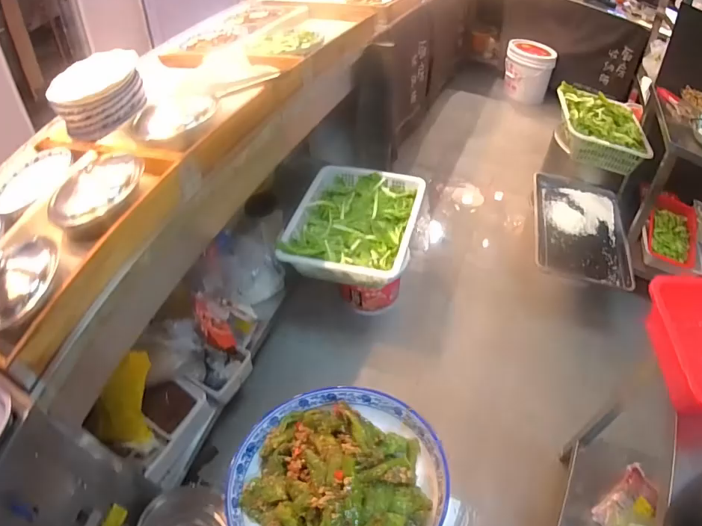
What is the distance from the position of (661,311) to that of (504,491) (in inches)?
35.83

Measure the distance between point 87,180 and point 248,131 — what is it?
1.373 ft

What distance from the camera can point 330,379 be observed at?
5.279ft

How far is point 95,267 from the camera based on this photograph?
80.3 centimetres

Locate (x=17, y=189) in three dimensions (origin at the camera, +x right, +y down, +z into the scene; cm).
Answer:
(-88.9, -24.6, 100.0)

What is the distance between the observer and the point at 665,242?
1606 millimetres

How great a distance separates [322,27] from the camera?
1.479 metres

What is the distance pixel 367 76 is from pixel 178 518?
1525 mm

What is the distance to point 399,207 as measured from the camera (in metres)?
1.646

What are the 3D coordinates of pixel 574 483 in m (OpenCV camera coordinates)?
(0.651, 0.617, 1.112)

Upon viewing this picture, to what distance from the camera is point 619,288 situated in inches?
60.67

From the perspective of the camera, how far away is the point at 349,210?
1.640 metres

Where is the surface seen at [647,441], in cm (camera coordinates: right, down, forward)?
(94.9, 52.9, 116.9)

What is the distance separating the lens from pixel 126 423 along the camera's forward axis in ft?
3.775

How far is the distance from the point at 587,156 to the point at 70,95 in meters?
1.818

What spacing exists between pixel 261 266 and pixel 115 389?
26.95 inches

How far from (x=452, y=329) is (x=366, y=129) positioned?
0.879m

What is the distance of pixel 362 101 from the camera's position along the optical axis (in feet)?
5.481
